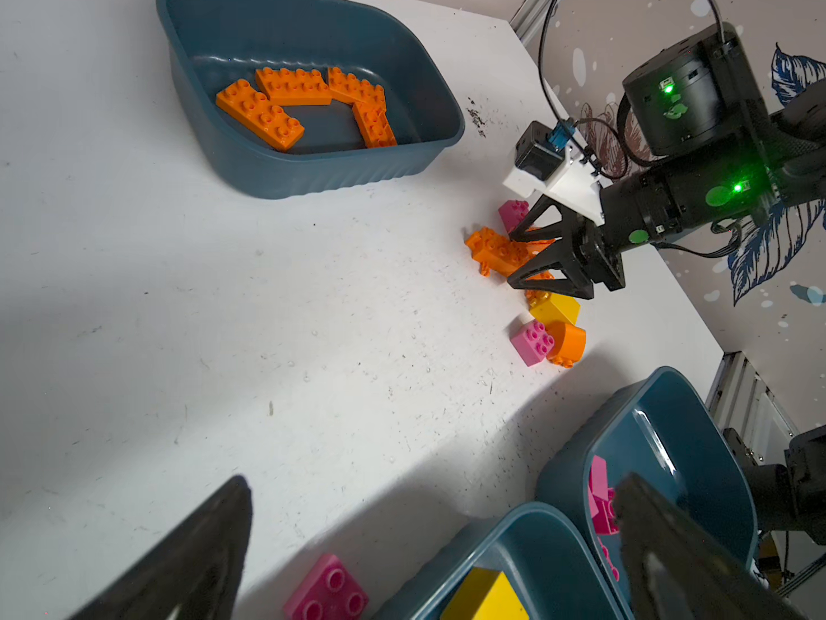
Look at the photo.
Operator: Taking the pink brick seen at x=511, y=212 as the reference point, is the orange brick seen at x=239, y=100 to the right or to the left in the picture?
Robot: left
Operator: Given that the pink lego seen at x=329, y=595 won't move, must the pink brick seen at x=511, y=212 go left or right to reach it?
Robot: left
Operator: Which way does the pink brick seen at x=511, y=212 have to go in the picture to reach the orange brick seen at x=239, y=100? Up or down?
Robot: up
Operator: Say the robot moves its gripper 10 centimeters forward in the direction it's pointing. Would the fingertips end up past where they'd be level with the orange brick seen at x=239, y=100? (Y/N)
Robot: N
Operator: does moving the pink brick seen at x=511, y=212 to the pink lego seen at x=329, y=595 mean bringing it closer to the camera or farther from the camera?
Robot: closer
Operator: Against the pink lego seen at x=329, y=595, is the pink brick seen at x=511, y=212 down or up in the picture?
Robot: up
